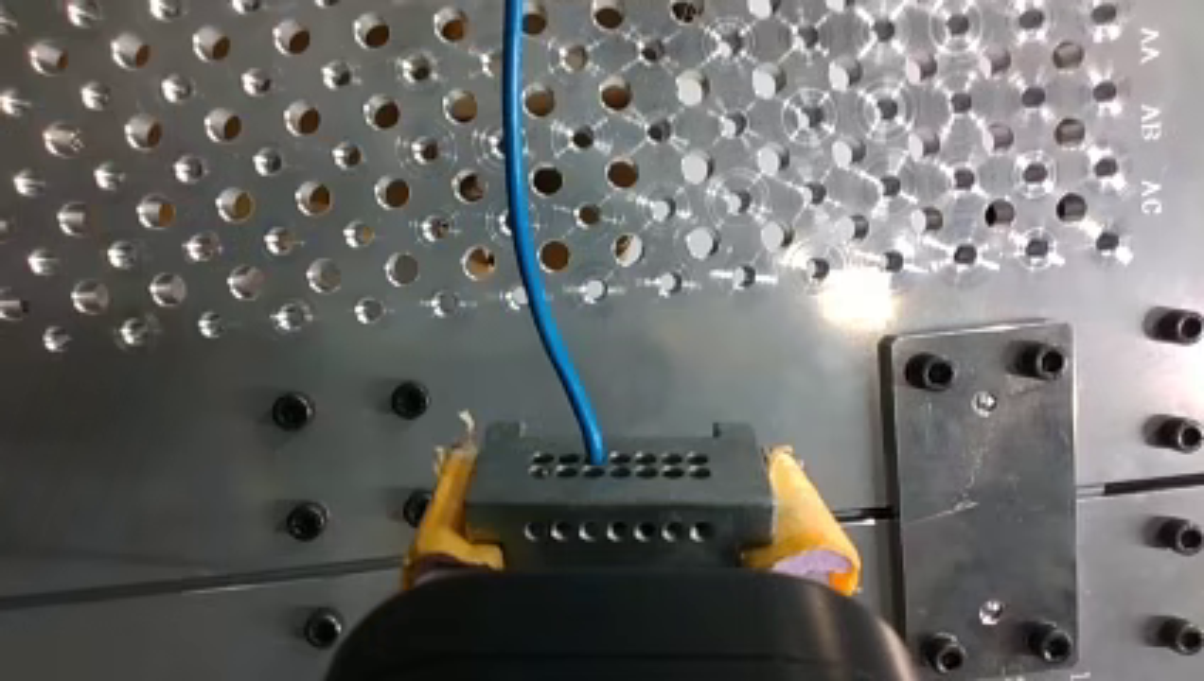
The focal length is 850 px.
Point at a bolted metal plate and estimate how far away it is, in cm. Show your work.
Position in the image: (981, 432)
Endpoints: (898, 509), (1074, 495)
Span in pixels = √((1074 − 898)² + (509 − 495)²) = 177 px
Physical span ≈ 4.9 cm
Distance = focal length × physical span / span in pixels = 850 × 4.9 / 177 = 23.5 cm
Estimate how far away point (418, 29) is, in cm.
21.8
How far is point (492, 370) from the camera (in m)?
0.230
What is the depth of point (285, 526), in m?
0.233
